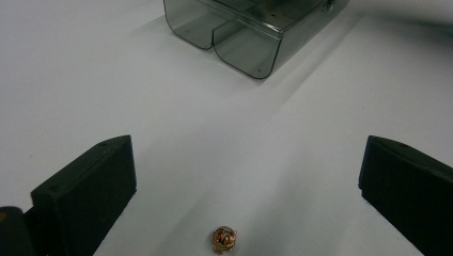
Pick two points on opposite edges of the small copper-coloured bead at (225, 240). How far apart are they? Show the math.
Physical span ≈ 1.2 cm
Edges: (213, 240), (235, 240)
Span in the image = 235 − 213 = 22 px
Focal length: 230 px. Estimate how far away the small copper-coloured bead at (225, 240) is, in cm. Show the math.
Distance = focal length × physical span / span in the image = 230 × 1.2 / 22 = 12.5 cm
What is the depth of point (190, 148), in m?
0.16
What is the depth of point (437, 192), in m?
0.06
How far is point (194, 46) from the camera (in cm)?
23.0
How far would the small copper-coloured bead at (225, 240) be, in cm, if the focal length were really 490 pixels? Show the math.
Distance = focal length × physical span / span in the image = 490 × 1.2 / 22 = 26.7 cm
